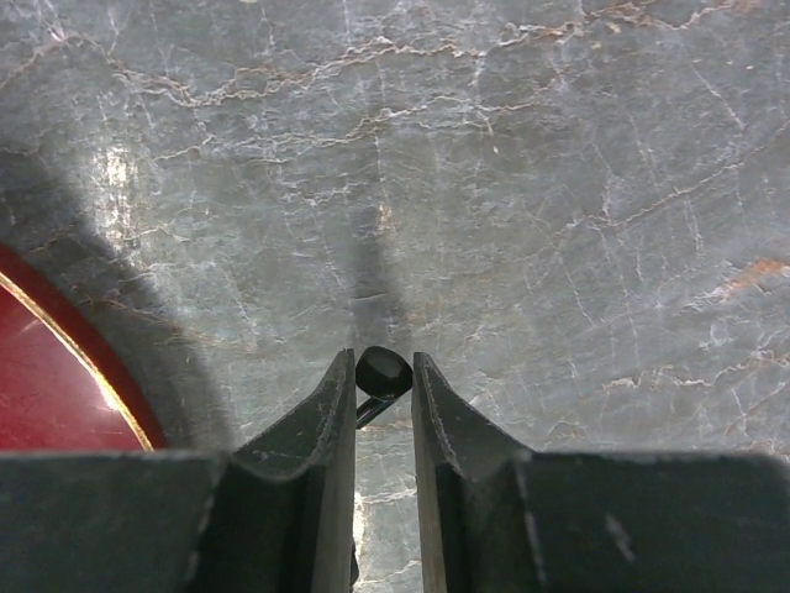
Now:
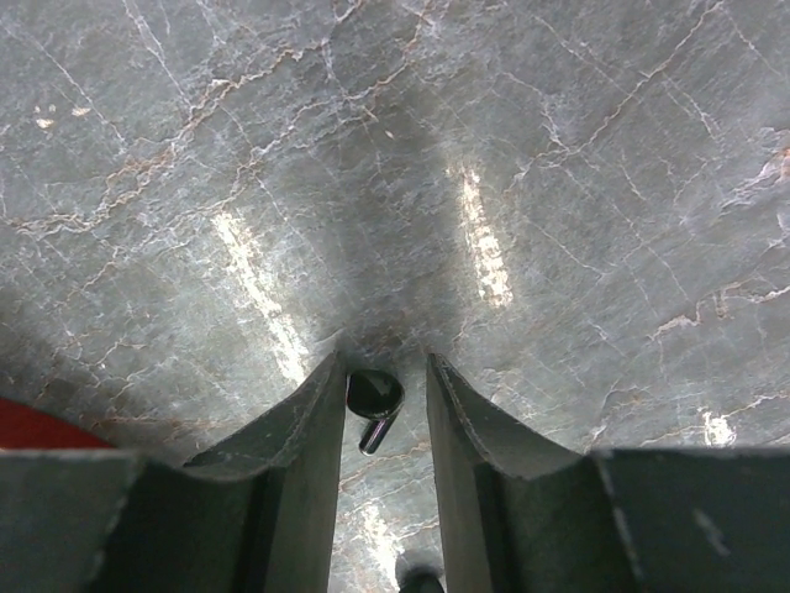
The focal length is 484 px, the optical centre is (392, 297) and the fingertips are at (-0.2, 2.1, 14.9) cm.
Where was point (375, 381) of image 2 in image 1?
[388, 361]
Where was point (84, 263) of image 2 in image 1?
[169, 136]
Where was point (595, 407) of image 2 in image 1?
[544, 431]
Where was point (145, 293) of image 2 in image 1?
[215, 190]
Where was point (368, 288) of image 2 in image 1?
[420, 267]
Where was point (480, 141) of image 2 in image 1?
[556, 186]
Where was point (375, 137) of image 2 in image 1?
[484, 147]
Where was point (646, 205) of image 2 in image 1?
[640, 284]
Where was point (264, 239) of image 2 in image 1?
[355, 188]
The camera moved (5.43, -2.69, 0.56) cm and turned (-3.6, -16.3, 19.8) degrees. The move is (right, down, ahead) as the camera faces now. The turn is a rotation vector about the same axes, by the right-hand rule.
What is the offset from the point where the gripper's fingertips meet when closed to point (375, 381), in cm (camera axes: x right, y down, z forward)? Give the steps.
Same point in image 1: (388, 361)
Lens distortion: small
Corrected for the turn = (388, 361) rotated by (3.6, 16.3, -19.8) degrees = (544, 306)
Disparity in x = 544 - 375 = 169 px
Pixels from centre = 544 - 392 = 152 px
Depth = (focal length * move right - pixels from centre * move ahead) / disparity = (484 * 5.43 - 152 * 0.56) / 169 = (2628.12 - 85.12) / 169 = 2543 / 169 = 15.0 cm
Right of the camera = (x - centre x) * depth / focal length = (375 - 392) * 15.0 / 484 = -0.5 cm
Down from the camera = (y - centre y) * depth / focal length = (381 - 297) * 15.0 / 484 = 2.6 cm
From the fingertips = (right, down, depth) - fingertips = (-0.5, 2.6, 15.0) - (-0.2, 2.1, 14.9) = (-0.3, 0.5, 0.1) cm
Is that point where the fingertips would close? yes
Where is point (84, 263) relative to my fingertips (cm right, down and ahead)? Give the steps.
Same point in image 1: (169, 136)
Lens distortion: small
Corrected for the turn = (169, 136) rotated by (3.6, 16.3, -19.8) degrees = (274, 176)
Disparity in x = 274 - 84 = 190 px
Pixels from centre = 274 - 392 = -118 px
Depth = (focal length * move right - pixels from centre * move ahead) / disparity = (484 * 5.43 - (-118) * 0.56) / 190 = (2628.12 - (-66.08)) / 190 = 2694.2 / 190 = 14.2 cm
Right of the camera: about -9.2 cm
Down from the camera: about -1.0 cm
From the fingertips = (right, down, depth) - fingertips = (-9.2, -1.0, 14.2) - (-0.2, 2.1, 14.9) = (-9.0, -3.1, -0.7) cm
Is that point where the fingertips would close? no
